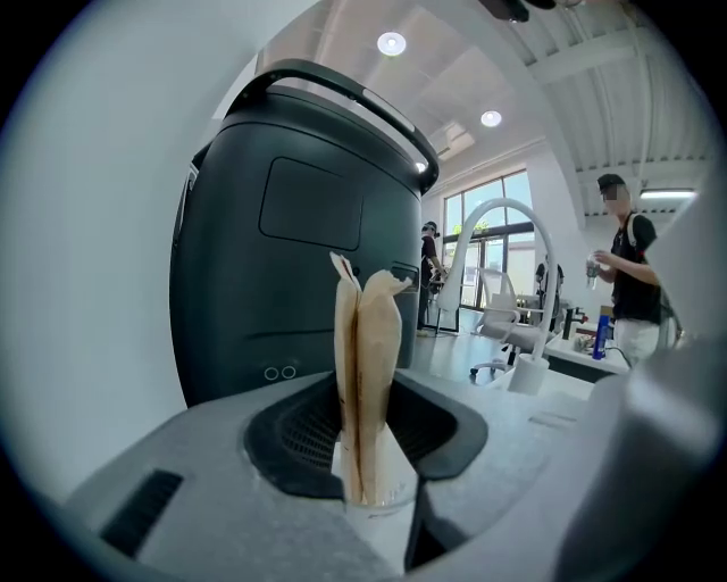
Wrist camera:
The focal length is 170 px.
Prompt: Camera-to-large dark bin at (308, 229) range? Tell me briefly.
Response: Somewhere near 23.5 cm.

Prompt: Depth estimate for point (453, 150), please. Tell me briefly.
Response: About 413.1 cm.

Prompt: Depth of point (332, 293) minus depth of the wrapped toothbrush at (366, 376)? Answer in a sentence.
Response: Point (332, 293) is farther by 18.5 cm.

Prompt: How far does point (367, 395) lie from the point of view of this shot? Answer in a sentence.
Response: Point (367, 395) sits about 8.3 cm away.

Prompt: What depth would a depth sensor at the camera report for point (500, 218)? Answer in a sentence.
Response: It's about 411.1 cm away.

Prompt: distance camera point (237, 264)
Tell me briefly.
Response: About 19.0 cm.

